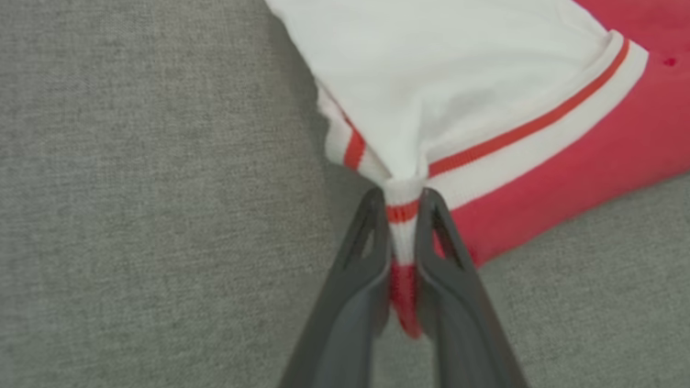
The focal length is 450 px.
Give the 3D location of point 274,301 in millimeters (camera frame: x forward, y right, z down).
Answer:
(137, -20, 32)

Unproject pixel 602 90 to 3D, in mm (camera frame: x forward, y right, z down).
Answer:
(154, 94, -38)

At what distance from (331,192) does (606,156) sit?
0.337ft

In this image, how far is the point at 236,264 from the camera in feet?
0.454

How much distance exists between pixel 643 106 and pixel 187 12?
179 millimetres

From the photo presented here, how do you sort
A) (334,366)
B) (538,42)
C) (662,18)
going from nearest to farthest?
(334,366), (538,42), (662,18)

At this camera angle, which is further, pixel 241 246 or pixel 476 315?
pixel 241 246

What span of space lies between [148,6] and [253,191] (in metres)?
0.081

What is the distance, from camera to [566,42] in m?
0.155

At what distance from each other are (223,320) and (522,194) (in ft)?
0.330

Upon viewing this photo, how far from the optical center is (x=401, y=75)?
125mm

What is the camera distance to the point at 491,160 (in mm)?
136

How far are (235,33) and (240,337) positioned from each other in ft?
0.345

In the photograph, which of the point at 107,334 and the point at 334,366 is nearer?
the point at 334,366

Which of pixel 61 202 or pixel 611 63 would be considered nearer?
pixel 61 202

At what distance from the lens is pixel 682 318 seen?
160 millimetres

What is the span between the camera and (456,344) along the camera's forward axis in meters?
0.068

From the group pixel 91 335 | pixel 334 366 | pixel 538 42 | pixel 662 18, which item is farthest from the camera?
pixel 662 18

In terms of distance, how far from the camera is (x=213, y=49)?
0.162 m

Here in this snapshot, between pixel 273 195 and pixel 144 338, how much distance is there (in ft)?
0.176

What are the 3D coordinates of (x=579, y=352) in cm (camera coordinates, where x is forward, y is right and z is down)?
(14.9, 8.1, 5.5)

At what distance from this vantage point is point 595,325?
15.2 cm

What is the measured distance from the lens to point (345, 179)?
0.497 ft
